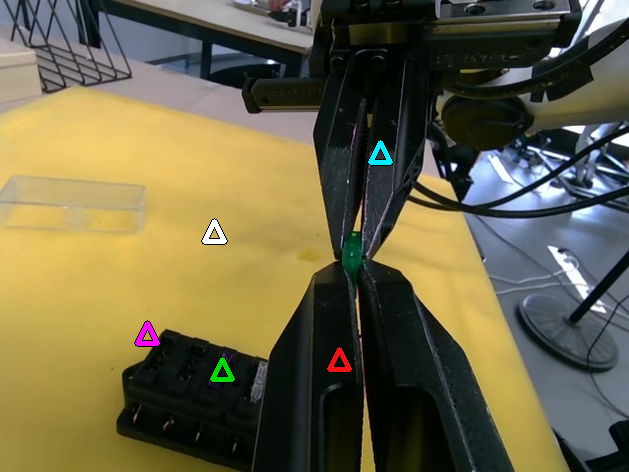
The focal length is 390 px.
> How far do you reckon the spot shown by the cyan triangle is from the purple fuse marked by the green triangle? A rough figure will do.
13 centimetres
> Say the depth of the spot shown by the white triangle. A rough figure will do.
31 centimetres
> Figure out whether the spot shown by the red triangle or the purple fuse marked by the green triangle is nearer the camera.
the spot shown by the red triangle
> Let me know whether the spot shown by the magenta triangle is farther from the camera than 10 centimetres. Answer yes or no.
yes
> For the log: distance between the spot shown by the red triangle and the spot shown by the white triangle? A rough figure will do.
27 centimetres
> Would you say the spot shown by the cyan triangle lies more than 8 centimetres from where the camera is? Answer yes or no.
yes
